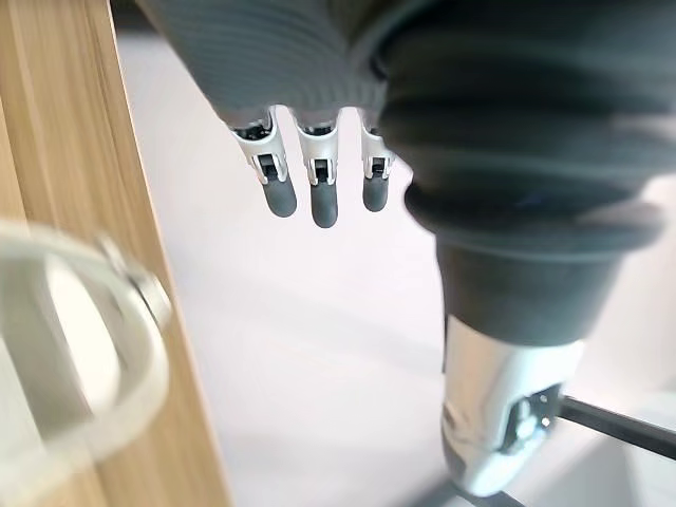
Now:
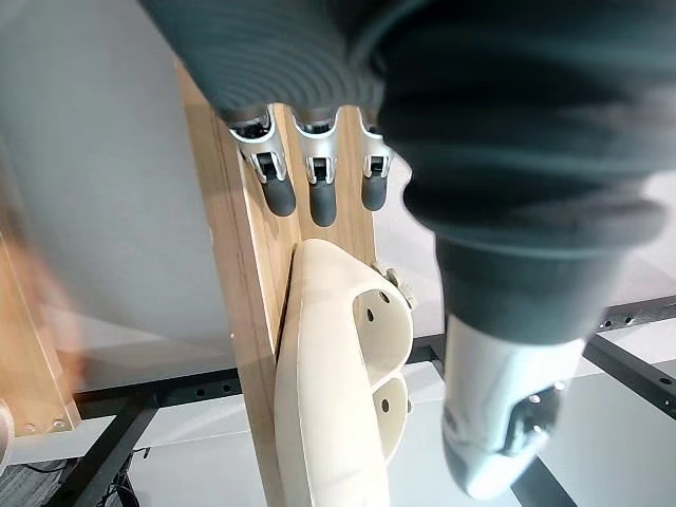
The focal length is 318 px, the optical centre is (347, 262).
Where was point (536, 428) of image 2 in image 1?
on the gripper
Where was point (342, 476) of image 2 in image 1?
out of view
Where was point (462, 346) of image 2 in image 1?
on the gripper
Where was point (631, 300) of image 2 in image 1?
hidden
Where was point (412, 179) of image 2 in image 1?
on the gripper
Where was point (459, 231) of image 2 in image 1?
on the gripper
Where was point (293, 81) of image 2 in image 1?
on the gripper
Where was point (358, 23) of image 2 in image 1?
on the gripper
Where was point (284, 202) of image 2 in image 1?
on the gripper
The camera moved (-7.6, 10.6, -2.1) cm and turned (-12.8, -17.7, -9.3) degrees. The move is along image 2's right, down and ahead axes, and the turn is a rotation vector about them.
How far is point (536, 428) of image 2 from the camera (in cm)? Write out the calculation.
Match in image 1: it moves with the camera, so can't triangulate
Depth by eye ~ 7.1 cm
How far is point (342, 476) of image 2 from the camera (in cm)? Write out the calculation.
Match in image 1: out of view, so can't triangulate
Depth by eye ~ 9.5 cm
